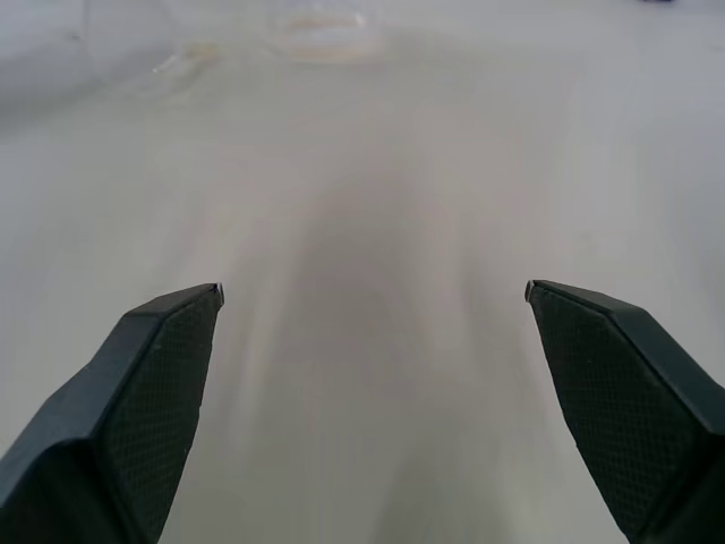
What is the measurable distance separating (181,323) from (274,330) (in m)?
0.08

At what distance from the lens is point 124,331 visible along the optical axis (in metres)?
0.07

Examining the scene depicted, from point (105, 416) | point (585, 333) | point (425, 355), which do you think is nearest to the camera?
point (105, 416)

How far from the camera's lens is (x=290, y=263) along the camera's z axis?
18.4 centimetres

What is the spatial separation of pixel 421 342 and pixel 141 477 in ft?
0.33

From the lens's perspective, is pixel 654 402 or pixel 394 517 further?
pixel 394 517

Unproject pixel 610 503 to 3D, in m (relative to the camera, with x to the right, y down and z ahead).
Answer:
(0.041, 0.038, 0.071)

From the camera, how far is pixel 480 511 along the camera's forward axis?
0.10m

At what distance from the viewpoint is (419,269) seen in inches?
7.05

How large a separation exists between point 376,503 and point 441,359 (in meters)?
0.05

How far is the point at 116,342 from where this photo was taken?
2.64 inches

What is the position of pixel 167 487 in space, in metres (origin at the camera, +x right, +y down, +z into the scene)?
(-0.030, 0.034, 0.069)

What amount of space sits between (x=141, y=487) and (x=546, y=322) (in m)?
0.08

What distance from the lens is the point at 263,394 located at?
136 millimetres

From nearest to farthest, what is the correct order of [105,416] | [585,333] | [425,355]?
[105,416] < [585,333] < [425,355]

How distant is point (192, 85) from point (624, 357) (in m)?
0.31

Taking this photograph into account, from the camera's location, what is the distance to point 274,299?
0.17 meters

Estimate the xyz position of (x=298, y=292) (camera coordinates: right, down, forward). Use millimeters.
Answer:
(-22, 9, 173)

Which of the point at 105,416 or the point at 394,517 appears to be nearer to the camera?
the point at 105,416

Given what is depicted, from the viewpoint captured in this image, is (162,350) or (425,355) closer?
(162,350)

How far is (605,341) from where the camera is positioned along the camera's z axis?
2.86 inches

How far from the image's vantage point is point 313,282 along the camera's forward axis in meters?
0.18
